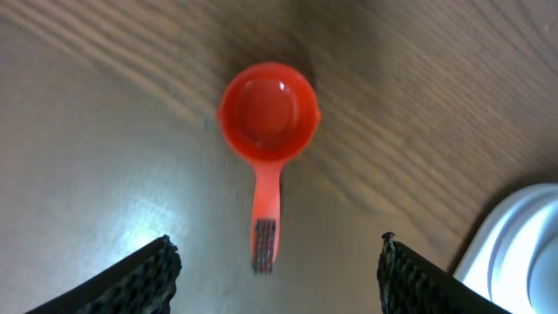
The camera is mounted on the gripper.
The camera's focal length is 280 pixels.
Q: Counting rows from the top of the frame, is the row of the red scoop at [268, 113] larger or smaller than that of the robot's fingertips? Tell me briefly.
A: The row number is smaller for the red scoop at [268, 113].
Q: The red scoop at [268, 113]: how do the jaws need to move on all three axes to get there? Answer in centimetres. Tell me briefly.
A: I'd say 0.9 cm left, 1.0 cm up and 12.7 cm forward.
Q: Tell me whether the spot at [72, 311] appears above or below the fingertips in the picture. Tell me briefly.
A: The spot at [72, 311] appears below the fingertips in the picture.
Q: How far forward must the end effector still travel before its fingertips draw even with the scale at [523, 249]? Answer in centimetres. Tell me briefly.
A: The scale at [523, 249] is 10.4 cm ahead.
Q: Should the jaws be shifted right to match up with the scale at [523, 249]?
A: Yes
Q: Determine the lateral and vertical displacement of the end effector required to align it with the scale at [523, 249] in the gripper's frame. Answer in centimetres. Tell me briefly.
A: The gripper should go 20.1 cm right and 9.8 cm down.
